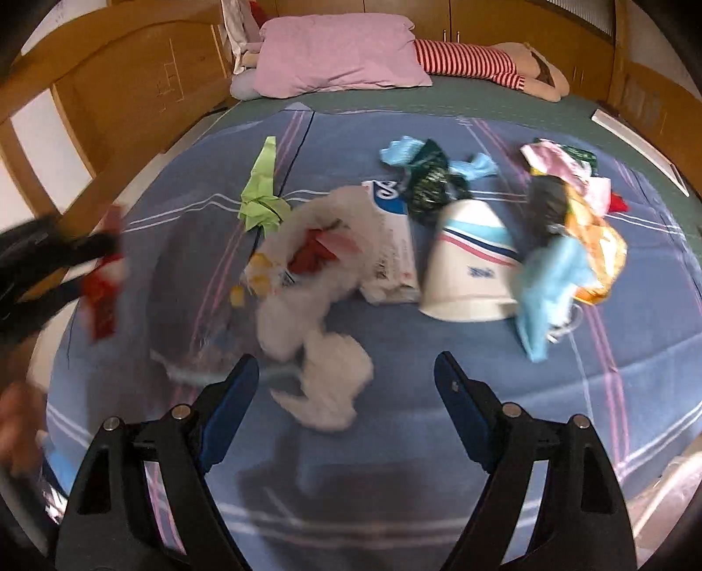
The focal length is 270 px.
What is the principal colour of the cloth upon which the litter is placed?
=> Blue
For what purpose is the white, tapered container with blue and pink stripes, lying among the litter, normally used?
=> Holding drinks
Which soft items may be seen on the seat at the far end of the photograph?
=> A pink pillow and a plush figure in red-and-white striped fabric
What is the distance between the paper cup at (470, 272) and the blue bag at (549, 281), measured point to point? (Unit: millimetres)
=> The distance is about 55 millimetres.
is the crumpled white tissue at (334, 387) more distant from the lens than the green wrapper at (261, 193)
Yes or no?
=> no
